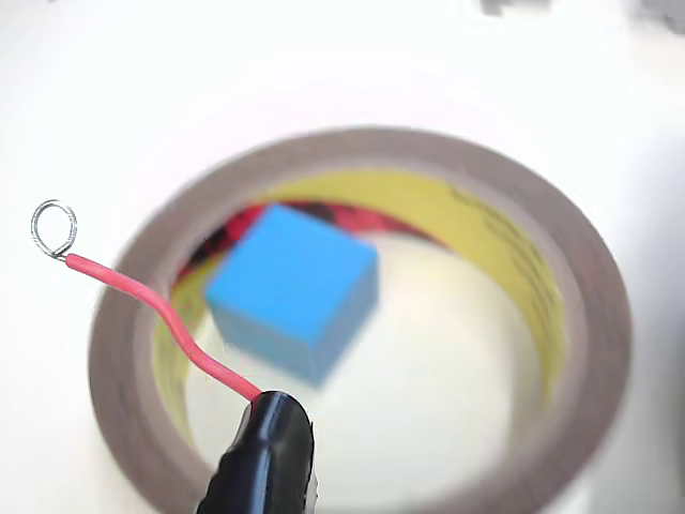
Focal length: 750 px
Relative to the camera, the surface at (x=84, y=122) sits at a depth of 39.8 centimeters.
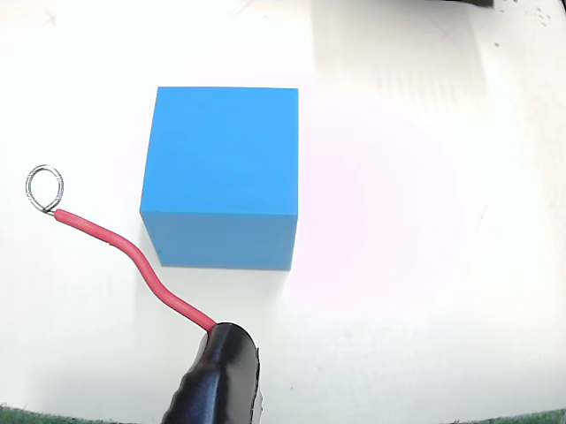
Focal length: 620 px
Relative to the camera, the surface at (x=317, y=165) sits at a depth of 27.6 centimeters.
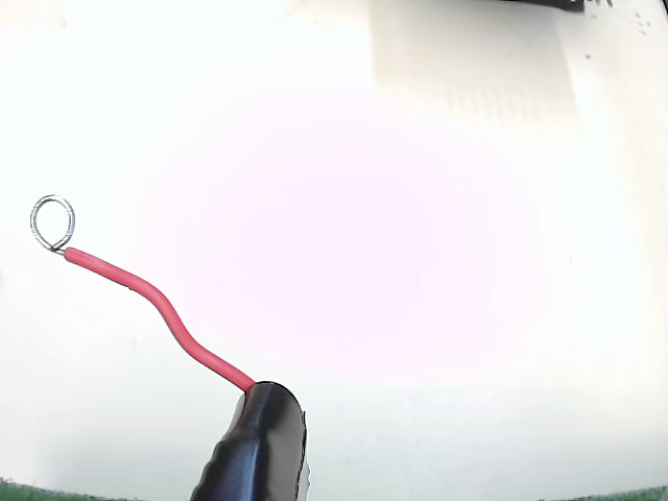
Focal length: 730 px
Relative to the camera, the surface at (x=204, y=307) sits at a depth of 25.2 centimeters.
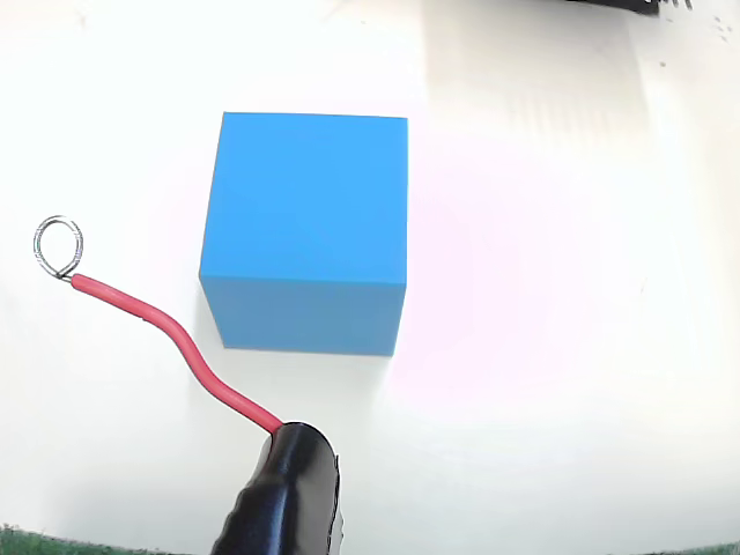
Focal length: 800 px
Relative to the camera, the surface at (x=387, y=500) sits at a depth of 23.2 centimeters.
